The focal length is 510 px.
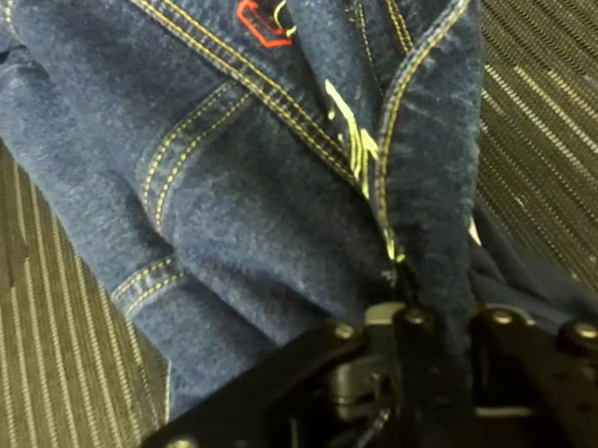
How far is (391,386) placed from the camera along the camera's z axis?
0.122 m

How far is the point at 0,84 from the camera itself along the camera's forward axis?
25.9 cm

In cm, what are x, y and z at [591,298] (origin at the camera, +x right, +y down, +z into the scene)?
(11.5, 2.9, 19.2)

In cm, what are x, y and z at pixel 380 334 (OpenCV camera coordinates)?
(2.0, 2.7, 12.4)

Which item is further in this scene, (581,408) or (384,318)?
(384,318)

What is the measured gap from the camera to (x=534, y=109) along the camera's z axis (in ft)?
0.745

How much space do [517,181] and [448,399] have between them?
158 mm

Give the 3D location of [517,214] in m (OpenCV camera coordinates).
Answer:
(0.095, -0.004, 0.216)

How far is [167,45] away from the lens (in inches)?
8.39

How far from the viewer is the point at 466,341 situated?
124 mm

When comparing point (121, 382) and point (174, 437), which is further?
point (121, 382)

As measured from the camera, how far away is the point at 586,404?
0.084m

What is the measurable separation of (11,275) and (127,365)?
0.095 metres

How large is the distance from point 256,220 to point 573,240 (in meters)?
0.131

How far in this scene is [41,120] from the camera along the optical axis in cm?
24.9

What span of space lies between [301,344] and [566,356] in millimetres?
56

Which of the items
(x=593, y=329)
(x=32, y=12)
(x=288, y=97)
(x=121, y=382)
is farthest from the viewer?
(x=121, y=382)

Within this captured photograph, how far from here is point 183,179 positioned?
18.8cm

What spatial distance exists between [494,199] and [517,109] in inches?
1.79

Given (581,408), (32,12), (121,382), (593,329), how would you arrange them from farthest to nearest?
1. (121,382)
2. (32,12)
3. (593,329)
4. (581,408)

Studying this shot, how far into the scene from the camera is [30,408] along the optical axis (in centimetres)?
26.3
